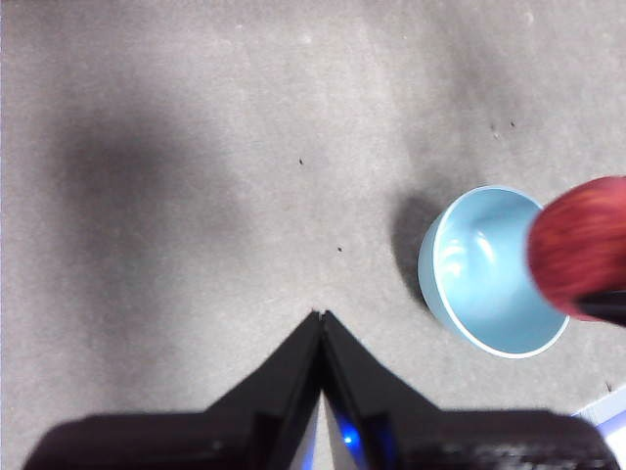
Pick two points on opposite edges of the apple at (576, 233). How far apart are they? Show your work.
Physical size ~ 6.6 cm
Edge pixels: (576, 187), (576, 317)
Size in pixels = 317 - 187 = 130 px
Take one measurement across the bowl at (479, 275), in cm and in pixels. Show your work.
Physical size ~ 11.4 cm
Edge pixels: (466, 193), (508, 358)
Size in pixels = sqrt((508 - 466)**2 + (358 - 193)**2) = 170 px
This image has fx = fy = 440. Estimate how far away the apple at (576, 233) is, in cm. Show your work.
Depth = focal length * physical size / size in pixels = 440 * 6.6 / 130 = 22.3 cm
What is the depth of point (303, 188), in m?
0.336
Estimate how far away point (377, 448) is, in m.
0.060
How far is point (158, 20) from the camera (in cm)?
32.6
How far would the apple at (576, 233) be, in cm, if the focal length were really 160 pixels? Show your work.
Depth = focal length * physical size / size in pixels = 160 * 6.6 / 130 = 8.1 cm
